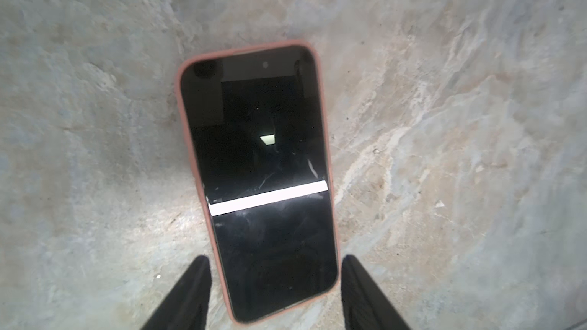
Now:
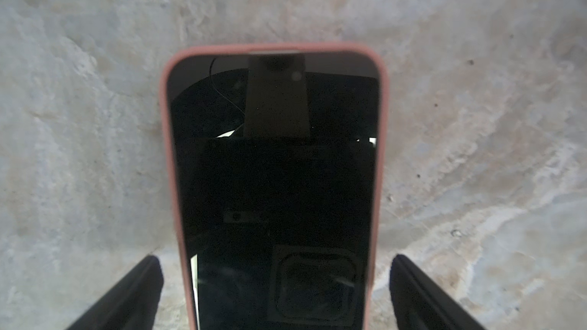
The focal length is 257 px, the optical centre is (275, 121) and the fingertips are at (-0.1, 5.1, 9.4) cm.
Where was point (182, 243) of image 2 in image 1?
[205, 206]
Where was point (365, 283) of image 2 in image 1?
[329, 201]
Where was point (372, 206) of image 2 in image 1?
[324, 145]
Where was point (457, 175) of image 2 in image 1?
[369, 113]
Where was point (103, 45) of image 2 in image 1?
[120, 65]
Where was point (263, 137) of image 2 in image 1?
[250, 109]
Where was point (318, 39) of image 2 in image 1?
[272, 40]
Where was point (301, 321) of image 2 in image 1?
[292, 237]
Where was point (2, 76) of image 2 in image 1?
[33, 102]
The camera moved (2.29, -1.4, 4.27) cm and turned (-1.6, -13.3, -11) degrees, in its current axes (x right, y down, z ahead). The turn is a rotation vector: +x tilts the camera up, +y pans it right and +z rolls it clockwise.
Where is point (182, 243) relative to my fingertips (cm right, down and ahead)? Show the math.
Same point in image 1: (205, 206)
Lens distortion: small
Without the rotation = (205, 206) rotated by (1.6, 13.3, 11) degrees = (253, 186)
Disparity in x = 253 − 182 = 71 px
Pixels from centre = 253 − 275 = -22 px
Depth = (focal length × move right − pixels from centre × move ahead) / disparity = (257 × 2.29 − (-22) × 4.27) / 71 = (588.53 − (-93.94)) / 71 = 682.47 / 71 = 9.6 cm
Right of the camera ≈ -3.5 cm
Down from the camera ≈ 4.3 cm
Offset = (right, down, depth) − fingertips = (-3.5, 4.3, 9.6) − (-0.1, 5.1, 9.4) = (-3.4, -0.8, 0.2) cm
Between the fingers? maybe
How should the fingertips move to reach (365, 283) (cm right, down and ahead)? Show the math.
Same point in image 1: (329, 201)
Lens distortion: small
Without the rotation = (329, 201) rotated by (1.6, 13.3, 11) degrees = (377, 214)
Disparity in y = 214 − 283 = -69 px
Pixels from centre = 214 − 121 = 93 px
Depth = (focal length × move down − pixels from centre × move ahead) / disparity = (257 × (-1.4) − 93 × 4.27) / (-69) = (-359.8 − 397.11) / (-69) = -756.91 / (-69) = 11.0 cm
Right of the camera ≈ 3.9 cm
Down from the camera ≈ 6.5 cm
Offset = (right, down, depth) − fingertips = (3.9, 6.5, 11.0) − (-0.1, 5.1, 9.4) = (4.0, 1.4, 1.6) cm
Between the fingers? no
